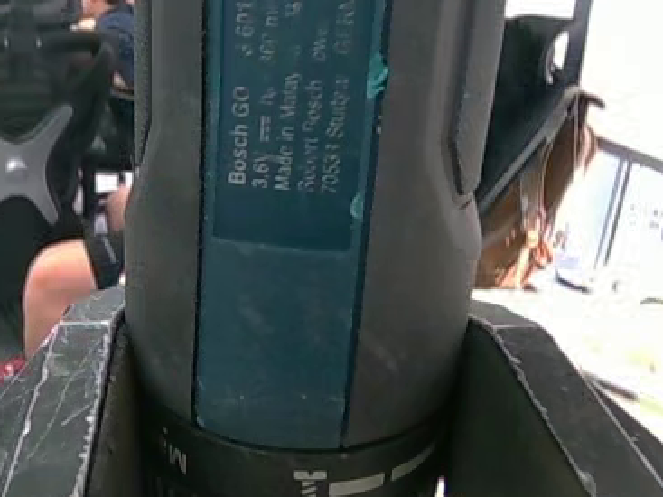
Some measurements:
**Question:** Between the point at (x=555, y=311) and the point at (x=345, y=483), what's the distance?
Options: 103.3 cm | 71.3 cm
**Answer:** 71.3 cm

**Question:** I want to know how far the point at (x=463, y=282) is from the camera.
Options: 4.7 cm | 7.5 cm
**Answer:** 7.5 cm

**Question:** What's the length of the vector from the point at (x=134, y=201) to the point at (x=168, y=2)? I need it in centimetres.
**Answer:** 2.0 cm

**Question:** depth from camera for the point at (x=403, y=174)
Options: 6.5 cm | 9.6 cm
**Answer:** 6.5 cm

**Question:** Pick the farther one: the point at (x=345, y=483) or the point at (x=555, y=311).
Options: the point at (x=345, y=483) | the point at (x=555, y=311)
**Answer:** the point at (x=555, y=311)

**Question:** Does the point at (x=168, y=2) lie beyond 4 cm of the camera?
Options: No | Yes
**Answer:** Yes

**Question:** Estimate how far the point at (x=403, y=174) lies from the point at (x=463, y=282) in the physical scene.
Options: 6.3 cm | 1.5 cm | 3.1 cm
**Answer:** 1.5 cm

